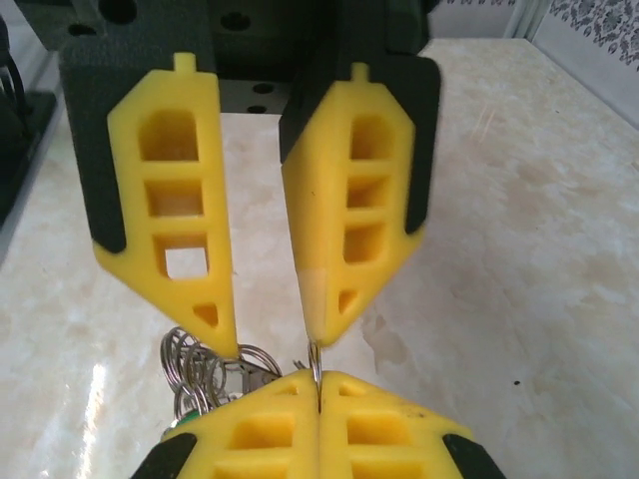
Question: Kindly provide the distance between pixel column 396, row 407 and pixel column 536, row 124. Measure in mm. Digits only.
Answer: 533

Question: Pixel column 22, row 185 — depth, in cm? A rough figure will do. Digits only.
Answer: 36

